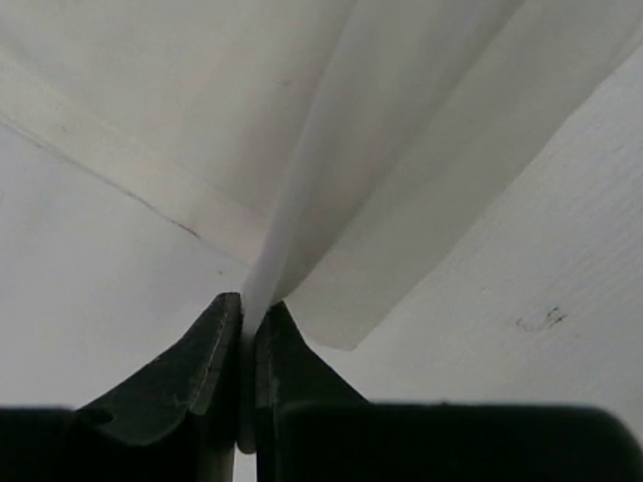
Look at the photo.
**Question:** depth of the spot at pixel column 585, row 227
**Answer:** ~0.194 m

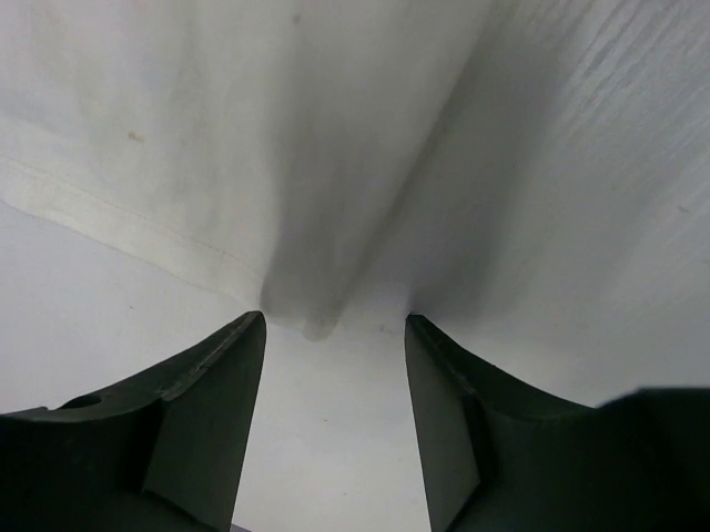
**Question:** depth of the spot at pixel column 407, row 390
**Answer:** ~0.179 m

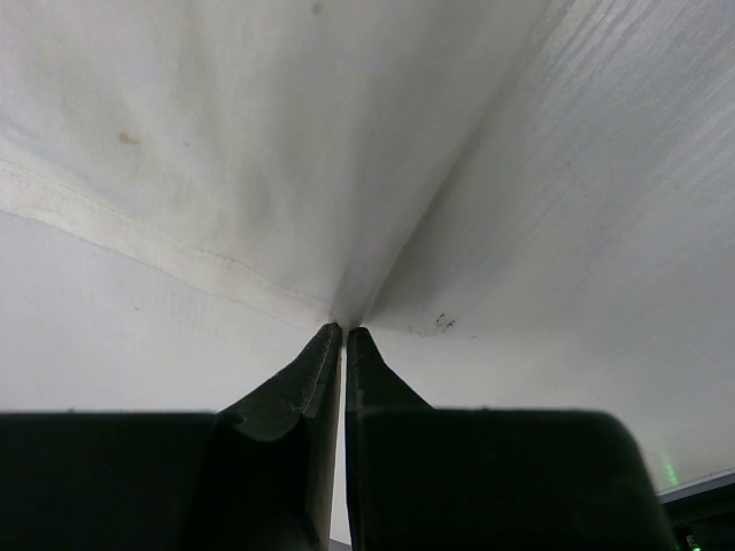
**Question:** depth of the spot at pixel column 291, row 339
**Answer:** ~0.170 m

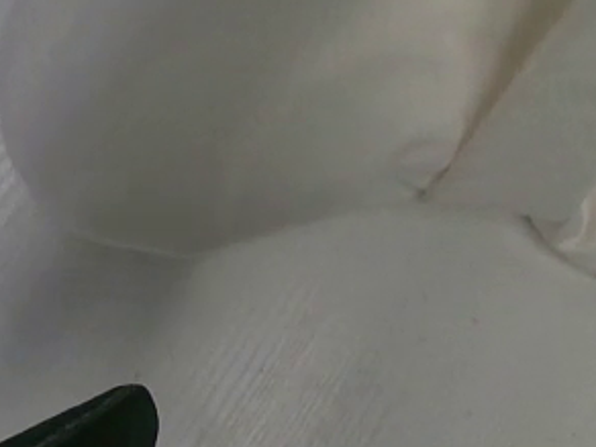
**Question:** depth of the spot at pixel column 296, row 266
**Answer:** ~0.303 m

